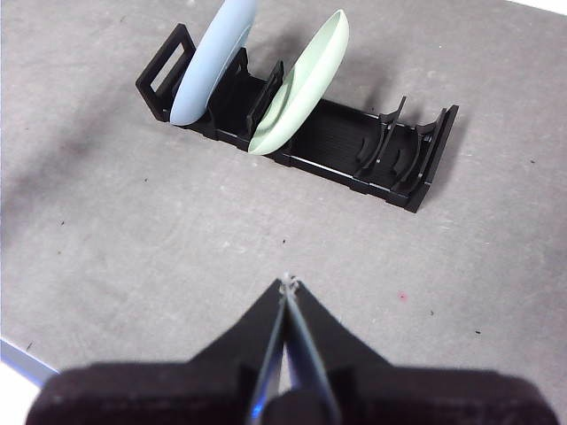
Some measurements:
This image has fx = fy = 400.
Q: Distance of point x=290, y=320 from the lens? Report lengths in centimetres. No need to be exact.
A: Approximately 11 centimetres.
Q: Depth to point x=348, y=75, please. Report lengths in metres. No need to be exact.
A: I'd say 0.62 metres.
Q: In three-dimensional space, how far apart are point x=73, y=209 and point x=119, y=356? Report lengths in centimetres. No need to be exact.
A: I'd say 21 centimetres.
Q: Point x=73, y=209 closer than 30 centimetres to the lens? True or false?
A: False.
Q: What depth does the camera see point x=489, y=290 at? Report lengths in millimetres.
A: 477 millimetres or so.
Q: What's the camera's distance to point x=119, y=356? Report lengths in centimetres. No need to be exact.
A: Somewhere near 47 centimetres.
